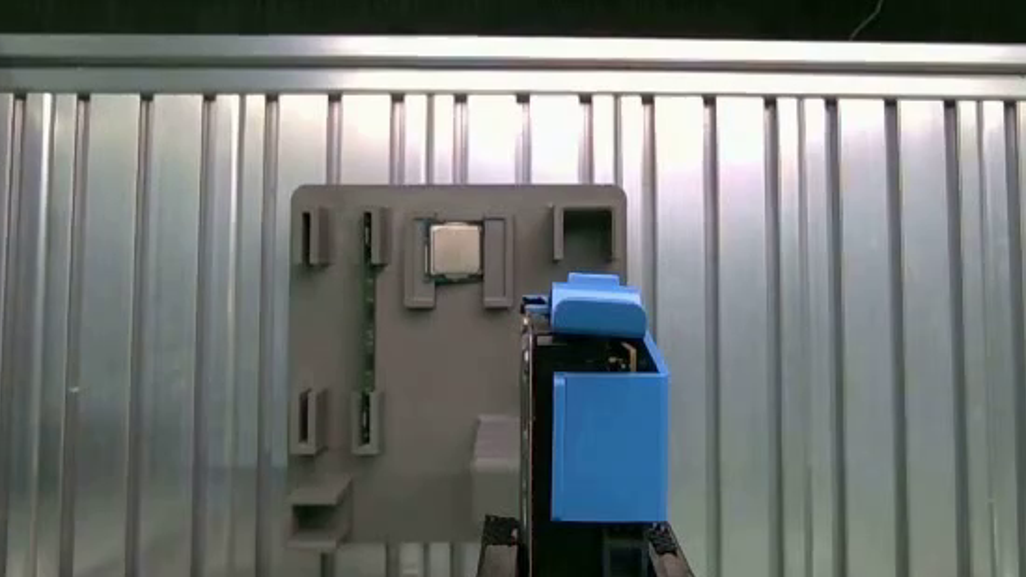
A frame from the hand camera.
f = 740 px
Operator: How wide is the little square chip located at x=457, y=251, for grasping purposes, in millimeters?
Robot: Just about 30 millimeters.
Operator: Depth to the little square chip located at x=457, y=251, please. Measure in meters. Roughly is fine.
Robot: The depth is 0.44 meters.
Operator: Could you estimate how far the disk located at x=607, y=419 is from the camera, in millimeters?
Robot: 124 millimeters, roughly.
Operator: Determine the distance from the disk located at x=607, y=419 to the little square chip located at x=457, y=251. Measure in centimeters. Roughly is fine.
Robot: It comes to 32 centimeters.
